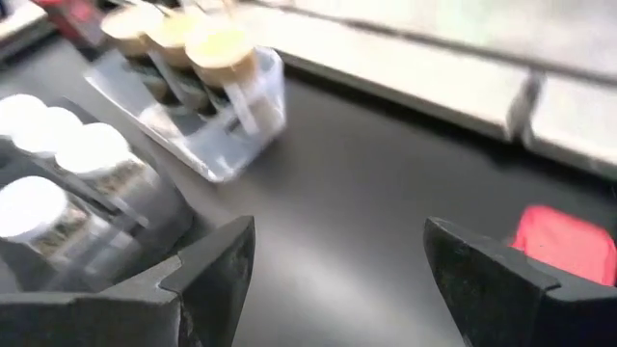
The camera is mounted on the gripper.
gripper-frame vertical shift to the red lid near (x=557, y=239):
down 4.8 centimeters
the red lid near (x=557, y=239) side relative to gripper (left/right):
right
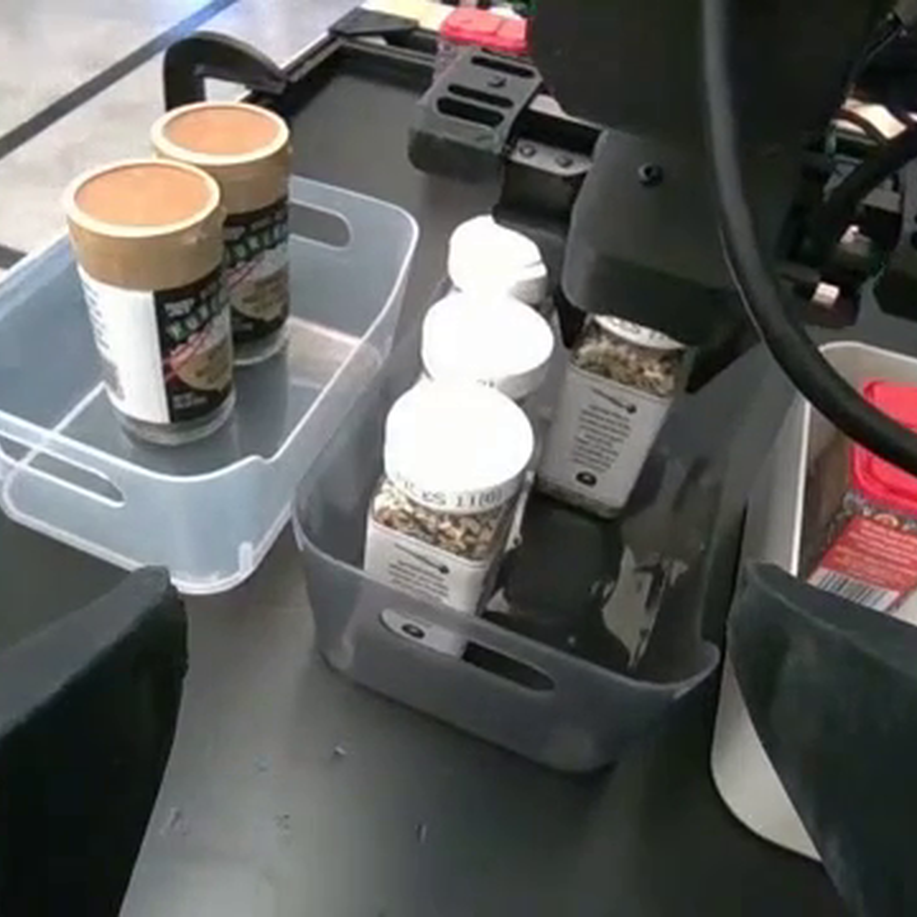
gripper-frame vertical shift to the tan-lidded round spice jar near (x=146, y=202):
up 4.2 centimeters
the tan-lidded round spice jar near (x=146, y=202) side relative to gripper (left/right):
left
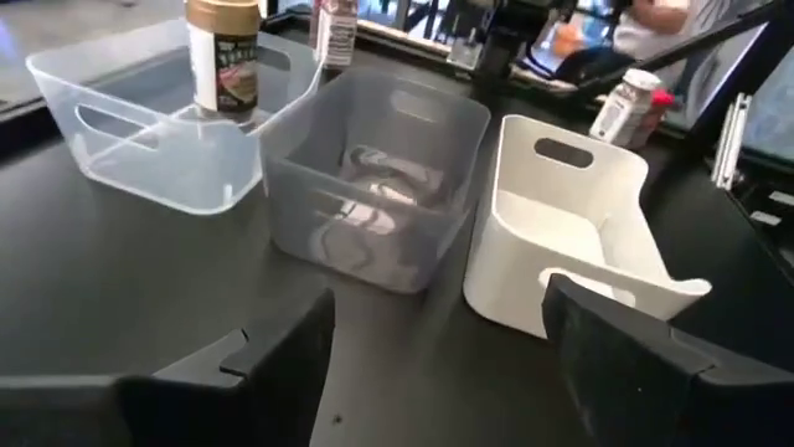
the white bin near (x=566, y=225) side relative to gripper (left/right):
right
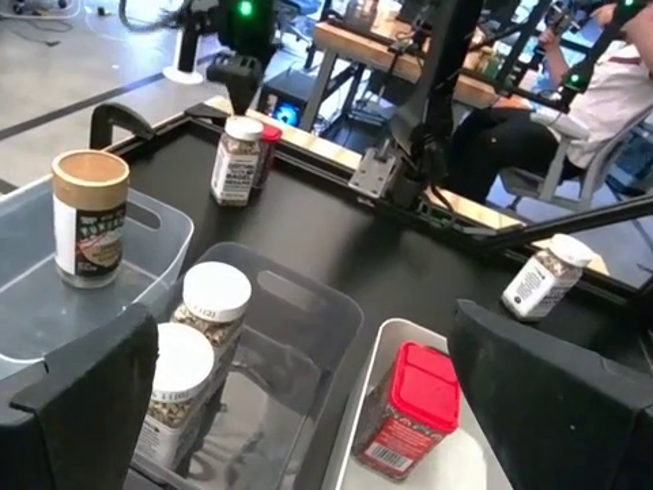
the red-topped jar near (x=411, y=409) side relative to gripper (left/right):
right
